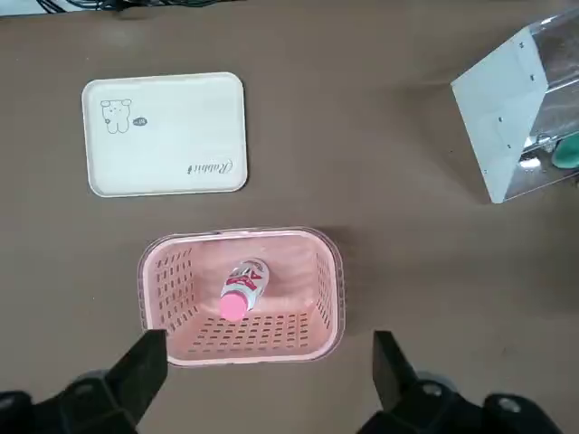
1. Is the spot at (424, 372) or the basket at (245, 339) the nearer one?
The basket at (245, 339).
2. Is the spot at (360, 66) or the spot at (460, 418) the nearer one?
The spot at (460, 418).
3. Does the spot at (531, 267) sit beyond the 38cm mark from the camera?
Yes.
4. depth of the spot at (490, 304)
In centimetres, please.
66.9cm.
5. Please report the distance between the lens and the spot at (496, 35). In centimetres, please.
63.8cm.
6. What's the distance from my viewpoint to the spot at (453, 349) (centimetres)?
67.6cm.
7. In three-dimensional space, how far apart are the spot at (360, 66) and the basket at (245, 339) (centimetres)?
53.0cm.
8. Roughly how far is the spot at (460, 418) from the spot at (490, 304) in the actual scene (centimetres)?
67.8cm.
